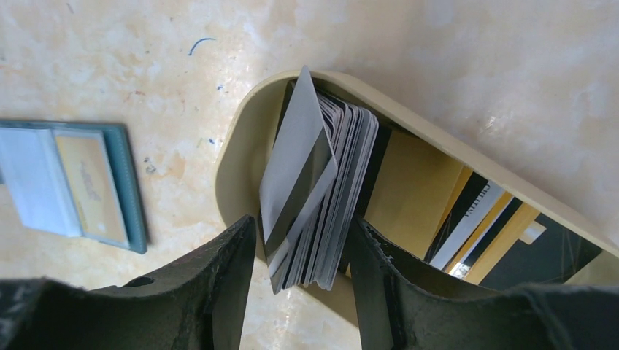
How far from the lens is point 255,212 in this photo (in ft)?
0.59

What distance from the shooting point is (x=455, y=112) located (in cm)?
15.3

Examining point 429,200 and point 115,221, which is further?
point 115,221

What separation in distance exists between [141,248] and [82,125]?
4.09 inches

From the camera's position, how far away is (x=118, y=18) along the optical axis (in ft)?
0.66

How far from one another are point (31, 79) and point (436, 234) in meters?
0.31

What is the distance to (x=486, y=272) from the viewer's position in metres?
0.15

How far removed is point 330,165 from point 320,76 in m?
0.04

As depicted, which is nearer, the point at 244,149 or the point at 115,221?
the point at 244,149

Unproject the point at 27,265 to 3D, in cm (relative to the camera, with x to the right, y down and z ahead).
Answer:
(-30.8, 9.6, 34.0)

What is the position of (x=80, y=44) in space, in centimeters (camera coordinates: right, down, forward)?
(-16.0, -9.2, 21.7)

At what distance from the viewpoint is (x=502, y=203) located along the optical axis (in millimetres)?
139

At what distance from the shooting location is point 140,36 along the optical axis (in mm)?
199

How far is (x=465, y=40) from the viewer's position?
0.14 m

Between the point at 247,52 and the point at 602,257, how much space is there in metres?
0.20

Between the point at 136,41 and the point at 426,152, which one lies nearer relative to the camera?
the point at 426,152

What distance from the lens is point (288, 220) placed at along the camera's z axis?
13.1 cm

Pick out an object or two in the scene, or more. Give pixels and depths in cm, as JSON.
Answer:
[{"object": "beige oval tray", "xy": [236, 161], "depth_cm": 16.1}]
